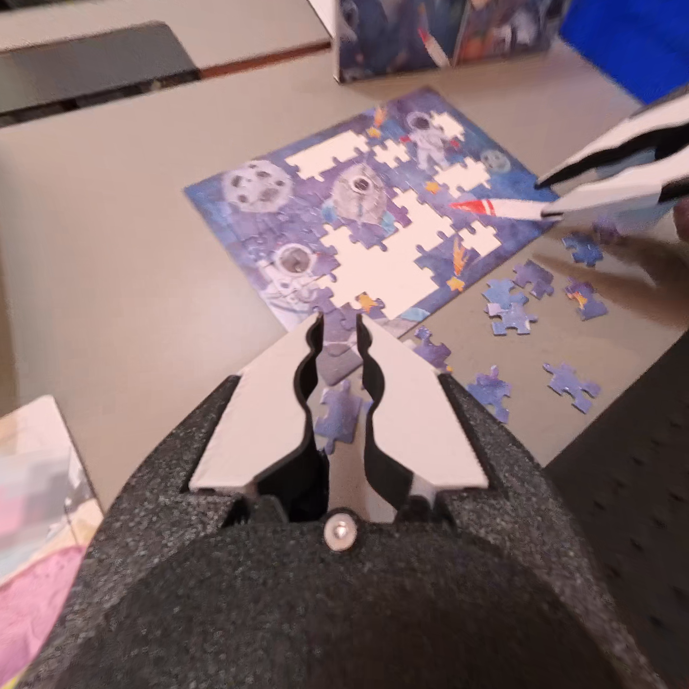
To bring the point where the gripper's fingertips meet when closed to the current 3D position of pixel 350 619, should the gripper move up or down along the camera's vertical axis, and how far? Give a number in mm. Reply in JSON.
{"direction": "down", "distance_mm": 54}

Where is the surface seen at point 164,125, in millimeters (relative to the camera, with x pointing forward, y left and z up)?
(274, 171, 208)

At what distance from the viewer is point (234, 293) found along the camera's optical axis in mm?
220

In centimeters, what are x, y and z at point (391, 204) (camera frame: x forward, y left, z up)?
(26.6, -4.3, 12.9)

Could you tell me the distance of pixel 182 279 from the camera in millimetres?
220

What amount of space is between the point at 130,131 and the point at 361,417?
33.2 centimetres

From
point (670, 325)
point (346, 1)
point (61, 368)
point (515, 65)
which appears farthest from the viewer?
point (515, 65)

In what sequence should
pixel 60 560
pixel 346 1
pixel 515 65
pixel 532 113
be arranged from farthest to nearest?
pixel 515 65
pixel 532 113
pixel 346 1
pixel 60 560

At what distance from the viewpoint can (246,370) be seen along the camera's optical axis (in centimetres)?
9.7

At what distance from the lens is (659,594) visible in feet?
0.50

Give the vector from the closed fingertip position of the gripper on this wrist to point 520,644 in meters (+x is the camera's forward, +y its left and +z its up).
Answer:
(-0.113, -0.024, -0.056)

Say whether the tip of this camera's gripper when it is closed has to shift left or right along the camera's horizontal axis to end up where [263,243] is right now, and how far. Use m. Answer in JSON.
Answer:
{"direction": "left", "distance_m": 0.067}

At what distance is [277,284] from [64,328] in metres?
0.15

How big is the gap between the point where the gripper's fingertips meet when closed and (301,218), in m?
0.14

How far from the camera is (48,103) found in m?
0.27

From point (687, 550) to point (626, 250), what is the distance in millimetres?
243

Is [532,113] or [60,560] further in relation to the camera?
[532,113]

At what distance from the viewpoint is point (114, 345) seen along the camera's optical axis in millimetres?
198

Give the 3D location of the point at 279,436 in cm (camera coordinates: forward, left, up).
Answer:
(7.4, 1.7, -2.3)

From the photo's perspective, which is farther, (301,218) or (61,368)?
(301,218)

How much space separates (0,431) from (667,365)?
456mm

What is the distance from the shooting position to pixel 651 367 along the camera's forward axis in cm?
22.8

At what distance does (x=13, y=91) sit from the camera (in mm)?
271

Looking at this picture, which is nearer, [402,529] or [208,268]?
[402,529]

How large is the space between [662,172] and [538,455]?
198 mm

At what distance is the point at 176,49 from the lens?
0.31 meters
